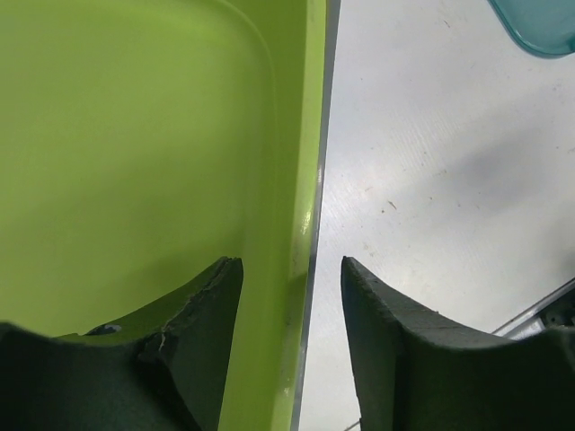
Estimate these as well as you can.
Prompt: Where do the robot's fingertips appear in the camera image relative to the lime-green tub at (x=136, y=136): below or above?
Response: The robot's fingertips appear below the lime-green tub at (x=136, y=136) in the camera image.

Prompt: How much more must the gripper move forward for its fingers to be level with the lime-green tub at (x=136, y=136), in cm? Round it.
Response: Counting only the direction the gripper points, the lime-green tub at (x=136, y=136) is ahead of the jaw tips by 9 centimetres.

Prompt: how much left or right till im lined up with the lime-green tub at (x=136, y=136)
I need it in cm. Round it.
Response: Laterally, the lime-green tub at (x=136, y=136) lies away from the gripper tips by 9 centimetres left.

